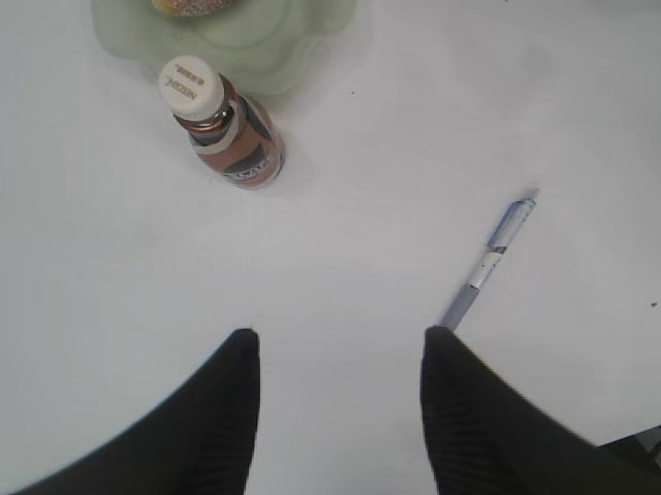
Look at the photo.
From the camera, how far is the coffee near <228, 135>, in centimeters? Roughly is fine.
31 centimeters
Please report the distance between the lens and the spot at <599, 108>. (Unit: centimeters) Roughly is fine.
42 centimeters
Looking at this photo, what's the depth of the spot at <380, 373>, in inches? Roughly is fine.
16 inches
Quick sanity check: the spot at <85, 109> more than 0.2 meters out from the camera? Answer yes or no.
yes
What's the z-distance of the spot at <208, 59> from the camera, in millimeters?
441 millimeters
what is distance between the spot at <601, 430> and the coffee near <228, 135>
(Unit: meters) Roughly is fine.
0.35 meters
